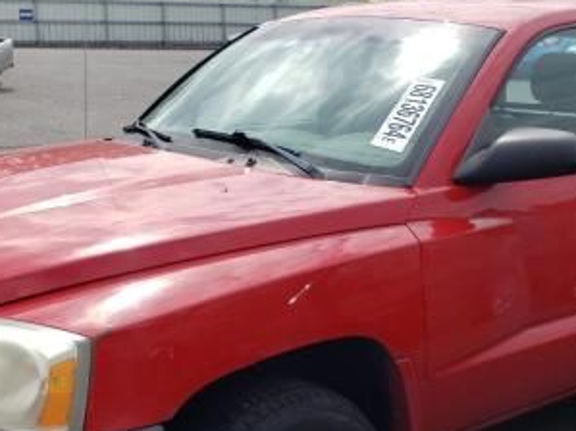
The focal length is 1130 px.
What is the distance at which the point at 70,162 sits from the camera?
12.8ft

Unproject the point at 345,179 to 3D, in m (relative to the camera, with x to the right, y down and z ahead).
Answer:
(0.18, -0.11, 3.48)

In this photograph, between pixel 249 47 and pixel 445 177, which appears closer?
pixel 445 177

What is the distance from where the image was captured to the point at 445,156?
3516 millimetres

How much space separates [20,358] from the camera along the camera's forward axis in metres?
2.61

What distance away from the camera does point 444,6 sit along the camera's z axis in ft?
14.2

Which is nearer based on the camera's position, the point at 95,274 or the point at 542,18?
the point at 95,274

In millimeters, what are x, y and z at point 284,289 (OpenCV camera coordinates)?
(-10, 195, 2963)

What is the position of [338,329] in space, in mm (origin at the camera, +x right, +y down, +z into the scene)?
(137, 314, 3082)

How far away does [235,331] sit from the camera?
9.34 feet

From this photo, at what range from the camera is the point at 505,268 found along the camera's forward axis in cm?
358

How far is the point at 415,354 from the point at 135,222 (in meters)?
0.92

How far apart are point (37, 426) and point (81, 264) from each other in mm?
426

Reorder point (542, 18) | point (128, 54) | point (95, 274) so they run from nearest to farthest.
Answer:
point (95, 274) < point (542, 18) < point (128, 54)

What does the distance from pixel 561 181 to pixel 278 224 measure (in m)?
1.20

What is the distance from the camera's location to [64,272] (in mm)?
2782

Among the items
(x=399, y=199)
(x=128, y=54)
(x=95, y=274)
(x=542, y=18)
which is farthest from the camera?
(x=128, y=54)

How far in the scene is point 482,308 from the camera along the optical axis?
353 cm

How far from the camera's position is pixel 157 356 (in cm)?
270

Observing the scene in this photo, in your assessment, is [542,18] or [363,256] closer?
[363,256]

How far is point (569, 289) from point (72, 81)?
70.0ft

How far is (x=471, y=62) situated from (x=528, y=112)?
0.32m

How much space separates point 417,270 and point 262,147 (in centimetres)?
79
